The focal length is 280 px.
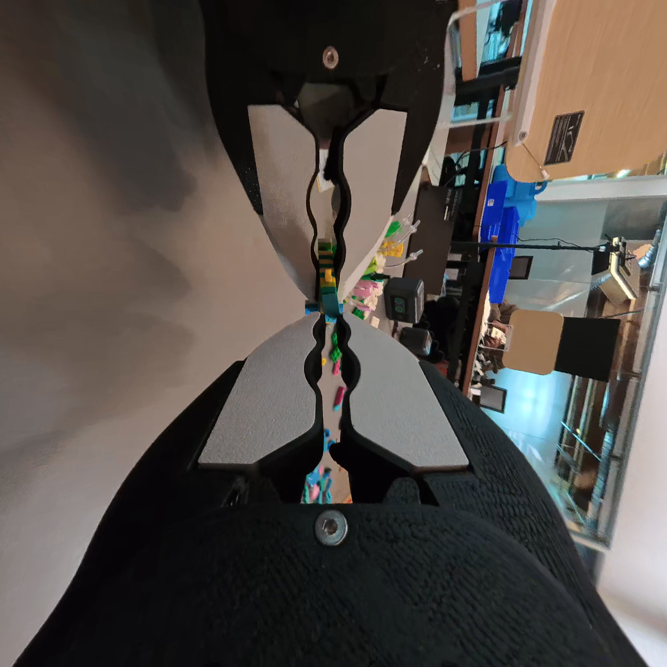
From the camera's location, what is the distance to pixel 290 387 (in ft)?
0.278

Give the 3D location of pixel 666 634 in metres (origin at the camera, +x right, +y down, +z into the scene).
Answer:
(3.262, 2.952, 2.744)

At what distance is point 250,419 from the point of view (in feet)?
0.245

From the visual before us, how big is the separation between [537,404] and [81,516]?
4.168m

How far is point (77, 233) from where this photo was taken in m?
0.124

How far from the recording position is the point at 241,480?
0.202 ft

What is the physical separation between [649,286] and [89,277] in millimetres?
4507

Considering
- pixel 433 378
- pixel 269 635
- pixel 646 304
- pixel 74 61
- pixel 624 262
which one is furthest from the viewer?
pixel 646 304

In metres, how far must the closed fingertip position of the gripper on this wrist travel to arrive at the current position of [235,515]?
0.103

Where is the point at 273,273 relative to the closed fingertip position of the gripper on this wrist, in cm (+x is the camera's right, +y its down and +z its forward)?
(-5.1, -4.3, 9.5)

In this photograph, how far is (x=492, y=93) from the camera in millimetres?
1741

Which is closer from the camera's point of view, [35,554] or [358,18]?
[358,18]

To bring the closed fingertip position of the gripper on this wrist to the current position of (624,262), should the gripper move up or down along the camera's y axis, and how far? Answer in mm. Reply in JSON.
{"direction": "up", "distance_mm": 324}

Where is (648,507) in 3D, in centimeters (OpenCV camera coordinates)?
(318.6, 175.7, 283.4)

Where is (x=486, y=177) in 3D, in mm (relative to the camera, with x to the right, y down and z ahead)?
(892, -908, 1631)

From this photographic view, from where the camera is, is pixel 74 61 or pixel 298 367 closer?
pixel 298 367

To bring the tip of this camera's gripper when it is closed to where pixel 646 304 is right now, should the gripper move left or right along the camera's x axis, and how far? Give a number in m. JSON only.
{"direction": "right", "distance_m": 3.345}

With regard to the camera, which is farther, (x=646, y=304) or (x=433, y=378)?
(x=646, y=304)

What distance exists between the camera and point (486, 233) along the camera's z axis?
177.7 centimetres

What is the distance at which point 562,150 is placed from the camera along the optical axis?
0.468 m

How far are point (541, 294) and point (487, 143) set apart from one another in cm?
233.0

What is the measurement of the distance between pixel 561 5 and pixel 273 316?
56.4cm

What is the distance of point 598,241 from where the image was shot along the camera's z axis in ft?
10.358

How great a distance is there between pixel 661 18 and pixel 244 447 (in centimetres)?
69.2

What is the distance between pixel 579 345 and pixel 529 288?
97.14 inches

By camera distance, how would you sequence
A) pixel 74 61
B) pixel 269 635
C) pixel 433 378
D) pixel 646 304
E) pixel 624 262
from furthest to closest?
pixel 646 304 → pixel 624 262 → pixel 74 61 → pixel 433 378 → pixel 269 635

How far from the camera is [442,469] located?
6.3cm
